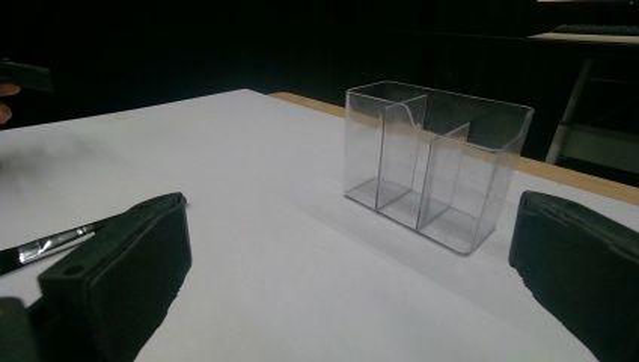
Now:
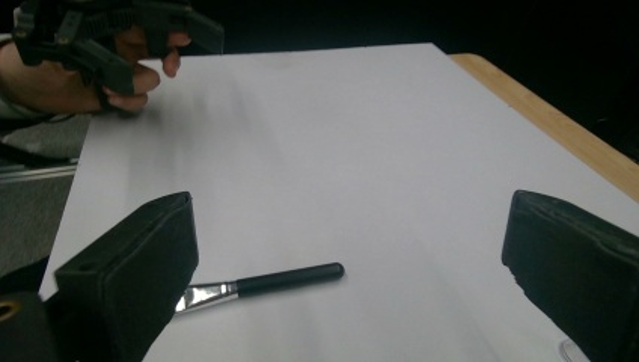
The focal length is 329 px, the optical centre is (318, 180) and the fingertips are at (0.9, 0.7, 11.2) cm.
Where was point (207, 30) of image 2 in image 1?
[33, 72]
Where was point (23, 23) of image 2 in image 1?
out of view
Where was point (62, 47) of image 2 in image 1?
out of view
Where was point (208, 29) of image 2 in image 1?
[34, 71]
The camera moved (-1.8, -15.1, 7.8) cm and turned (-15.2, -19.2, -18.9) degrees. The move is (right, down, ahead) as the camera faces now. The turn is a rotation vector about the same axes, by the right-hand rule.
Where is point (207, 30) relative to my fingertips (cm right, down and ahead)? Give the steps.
In image 1: (33, 72)
Lens distortion: small
With the camera's turn undone = (33, 72) rotated by (15.2, 19.2, 18.9) degrees = (217, -73)
Shift in y = -73 - 30 = -103 px
Pixels from centre = -73 - 180 = -253 px
Depth = (focal length * move down - pixels from centre * move ahead) / shift = (329 * (-15.1) - (-253) * 7.8) / (-103) = (-4967.9 - (-1973.4)) / (-103) = -2994.5 / (-103) = 29.1 cm
Right of the camera ≈ -10.0 cm
Down from the camera ≈ -13.4 cm
From the fingertips = (right, down, depth) - fingertips = (-10.0, -13.4, 29.1) - (0.9, 0.7, 11.2) = (-10.9, -14.1, 17.9) cm
Between the fingers? no
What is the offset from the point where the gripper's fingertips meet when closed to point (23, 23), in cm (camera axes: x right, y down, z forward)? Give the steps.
In image 1: out of view, so can't triangulate
Depth by eye ≈ 21.9 cm
Right of the camera ≈ -19.8 cm
Down from the camera ≈ -10.6 cm
From the fingertips = (right, down, depth) - fingertips = (-19.8, -10.6, 21.9) - (0.9, 0.7, 11.2) = (-20.7, -11.3, 10.7) cm
Between the fingers? no
